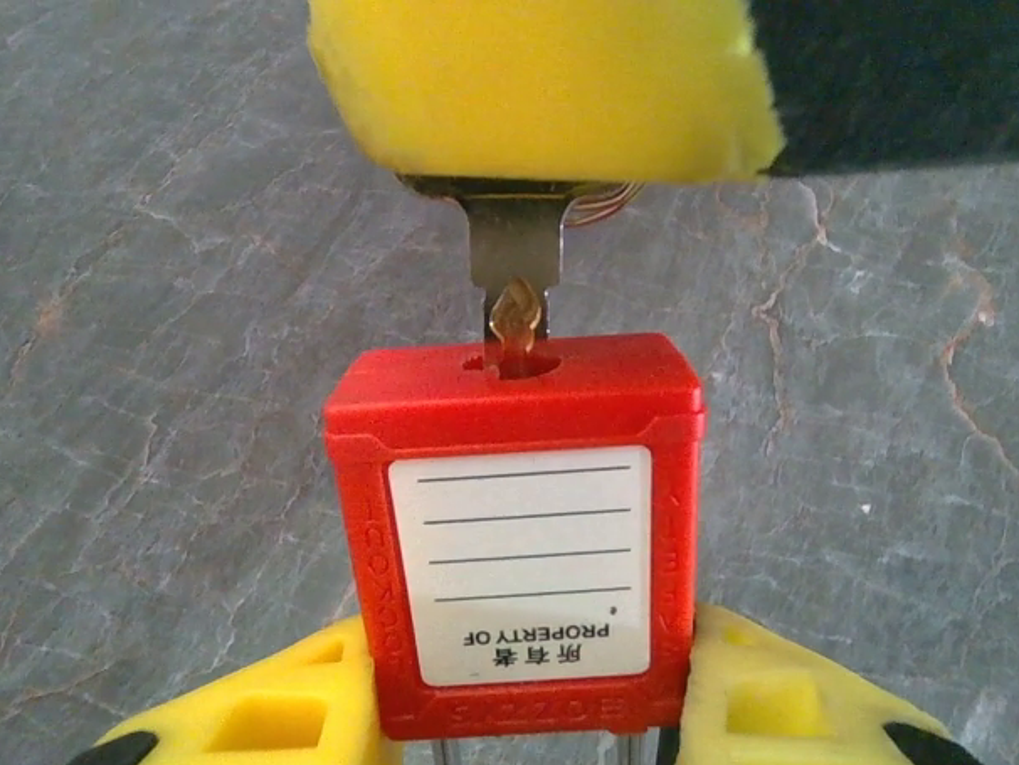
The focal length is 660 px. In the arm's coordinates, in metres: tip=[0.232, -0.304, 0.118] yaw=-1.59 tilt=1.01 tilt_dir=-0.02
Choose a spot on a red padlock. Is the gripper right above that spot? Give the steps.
Red padlock: pixel (512, 523)
Going straight down, the gripper lands at: (536, 649)
Offset right in the image ≈ -0.002 m
Offset up in the image ≈ 0.008 m
Image right, in the arm's axes = (cos(yaw), sin(yaw)) = (cos(-1.59), sin(-1.59)) = (-0.019, -1.000)
Image up, in the arm's axes = (-sin(yaw), cos(yaw)) = (1.000, -0.019)
Move = offset right * image right + offset up * image up = -0.002 * (-0.019, -1.000) + 0.008 * (1.000, -0.019) = (0.008, 0.002) m
New position = tip + move = (0.232, -0.304) + (0.008, 0.002) = (0.240, -0.302) m
Distance to move = sqrt(0.008^2 + 0.002^2) = 0.008 m
Lined up (within 0.02 m)? 0.008 < 0.02, so yes
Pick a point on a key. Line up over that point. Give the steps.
Key: pixel (510, 273)
Going straight down, the gripper lands at: (536, 649)
Offset right in the image ≈ -0.003 m
Offset up in the image ≈ 0.032 m
Image right, in the arm's axes = (cos(yaw), sin(yaw)) = (cos(-1.59), sin(-1.59)) = (-0.019, -1.000)
Image up, in the arm's axes = (-sin(yaw), cos(yaw)) = (1.000, -0.019)
Move = offset right * image right + offset up * image up = -0.003 * (-0.019, -1.000) + 0.032 * (1.000, -0.019) = (0.032, 0.002) m
New position = tip + move = (0.232, -0.304) + (0.032, 0.002) = (0.264, -0.302) m
Distance to move = sqrt(0.032^2 + 0.002^2) = 0.032 m
Lined up before moving (within 0.02 m)? 0.032 >= 0.02, so no
